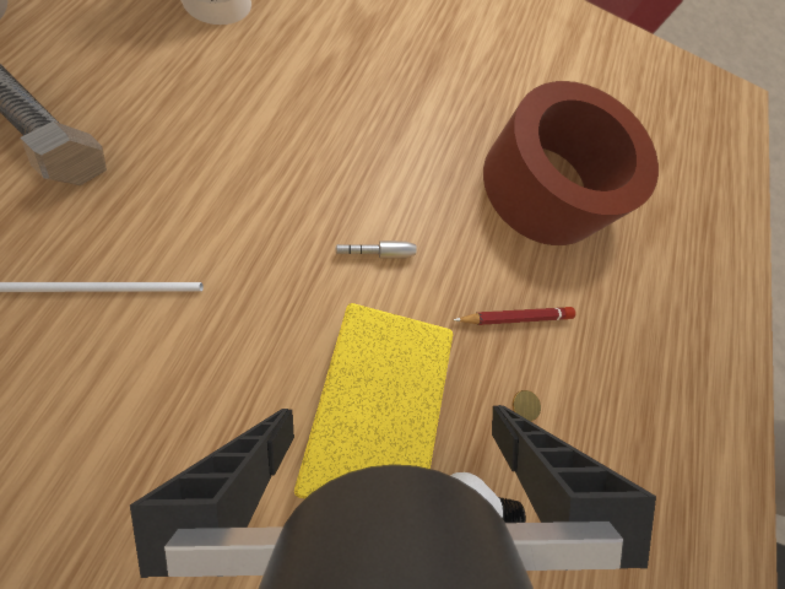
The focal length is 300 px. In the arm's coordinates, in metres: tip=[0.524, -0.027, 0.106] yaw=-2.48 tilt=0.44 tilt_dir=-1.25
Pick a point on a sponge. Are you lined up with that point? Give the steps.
Sponge: pixel (377, 396)
Where the gripper would land: (384, 414)
Offset right in the picture ≈ -0.005 m
Offset up in the picture ≈ 0.009 m
Picture right, in the arm's axes = (cos(yaw), sin(yaw)) = (cos(-2.48), sin(-2.48)) = (-0.789, -0.614)
Picture up, in the arm's axes = (-sin(yaw), cos(yaw)) = (0.614, -0.789)
Move = offset right × picture right + offset up × picture up = -0.005 × (-0.789, -0.614) + 0.009 × (0.614, -0.789) = (0.009, -0.004) m
Target = tip + move = (0.524, -0.027) + (0.009, -0.004) = (0.533, -0.031) m
Distance to move = √(0.009² + (-0.004)²) = 0.010 m
Lined up (within 0.02 m)? 0.010 < 0.02, so yes
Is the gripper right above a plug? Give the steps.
Plug: pixel (383, 249)
Where the gripper would land: (384, 414)
Offset right in the picture ≈ 0.001 m
Offset up in the picture ≈ 0.103 m
Picture right, in the arm's axes = (cos(yaw), sin(yaw)) = (cos(-2.48), sin(-2.48)) = (-0.789, -0.614)
Picture up, in the arm's axes = (-sin(yaw), cos(yaw)) = (0.614, -0.789)
Move = offset right × picture right + offset up × picture up = 0.001 × (-0.789, -0.614) + 0.103 × (0.614, -0.789) = (0.062, -0.082) m
Target = tip + move = (0.524, -0.027) + (0.062, -0.082) = (0.586, -0.109) m
Distance to move = √(0.062² + (-0.082)²) = 0.103 m
Lined up (within 0.02 m)? 0.103 ≥ 0.02, so no
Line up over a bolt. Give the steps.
Bolt: pixel (52, 140)
Where the gripper would land: (384, 414)
Offset right in the picture ≈ -0.187 m
Offset up in the picture ≈ 0.148 m
Picture right, in the arm's axes = (cos(yaw), sin(yaw)) = (cos(-2.48), sin(-2.48)) = (-0.789, -0.614)
Picture up, in the arm's axes = (-sin(yaw), cos(yaw)) = (0.614, -0.789)
Move = offset right × picture right + offset up × picture up = -0.187 × (-0.789, -0.614) + 0.148 × (0.614, -0.789) = (0.238, -0.002) m
Target = tip + move = (0.524, -0.027) + (0.238, -0.002) = (0.762, -0.029) m
Distance to move = √(0.238² + (-0.002)²) = 0.238 m
Lined up already (within 0.02 m)? 0.238 ≥ 0.02, so no
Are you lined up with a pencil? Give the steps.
Pencil: pixel (519, 315)
Where the gripper would land: (384, 414)
Offset right in the picture ≈ 0.097 m
Offset up in the picture ≈ 0.060 m
Picture right, in the arm's axes = (cos(yaw), sin(yaw)) = (cos(-2.48), sin(-2.48)) = (-0.789, -0.614)
Picture up, in the arm's axes = (-sin(yaw), cos(yaw)) = (0.614, -0.789)
Move = offset right × picture right + offset up × picture up = 0.097 × (-0.789, -0.614) + 0.060 × (0.614, -0.789) = (-0.040, -0.107) m
Target = tip + move = (0.524, -0.027) + (-0.040, -0.107) = (0.484, -0.134) m
Distance to move = √((-0.040)² + (-0.107)²) = 0.114 m
Lined up (within 0.02 m)? 0.114 ≥ 0.02, so no
